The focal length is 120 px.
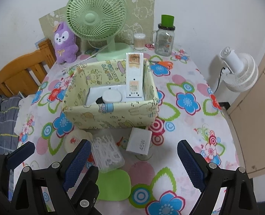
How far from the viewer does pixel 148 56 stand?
1.551 ft

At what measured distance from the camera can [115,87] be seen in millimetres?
352

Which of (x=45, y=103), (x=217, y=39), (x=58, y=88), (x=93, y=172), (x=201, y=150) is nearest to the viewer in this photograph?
(x=93, y=172)

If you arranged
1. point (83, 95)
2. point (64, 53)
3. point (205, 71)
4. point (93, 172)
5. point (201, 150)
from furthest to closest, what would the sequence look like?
point (205, 71) → point (64, 53) → point (83, 95) → point (201, 150) → point (93, 172)

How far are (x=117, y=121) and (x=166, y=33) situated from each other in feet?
1.279

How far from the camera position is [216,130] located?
26.2 cm

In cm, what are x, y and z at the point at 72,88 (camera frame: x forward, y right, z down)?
(25.0, -14.4, -4.6)

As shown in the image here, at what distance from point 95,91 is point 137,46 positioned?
312mm

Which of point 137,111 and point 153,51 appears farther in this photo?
point 153,51

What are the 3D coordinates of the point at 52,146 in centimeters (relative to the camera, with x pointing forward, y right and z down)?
(25.6, -22.6, 10.7)

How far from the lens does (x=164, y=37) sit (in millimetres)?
398

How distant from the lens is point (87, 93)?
345 mm

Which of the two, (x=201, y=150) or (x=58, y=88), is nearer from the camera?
(x=201, y=150)

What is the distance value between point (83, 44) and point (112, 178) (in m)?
0.622

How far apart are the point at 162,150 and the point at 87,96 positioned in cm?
25.9

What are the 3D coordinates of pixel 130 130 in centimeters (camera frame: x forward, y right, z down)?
(28.1, -0.5, 5.7)

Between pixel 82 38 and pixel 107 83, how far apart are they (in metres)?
0.217

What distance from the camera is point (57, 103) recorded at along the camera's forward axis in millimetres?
342

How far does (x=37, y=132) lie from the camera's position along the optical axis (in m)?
0.279

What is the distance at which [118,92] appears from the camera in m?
0.323

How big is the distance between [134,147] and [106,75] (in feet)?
0.692

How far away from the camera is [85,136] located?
265 mm

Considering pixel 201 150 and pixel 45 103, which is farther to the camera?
pixel 45 103
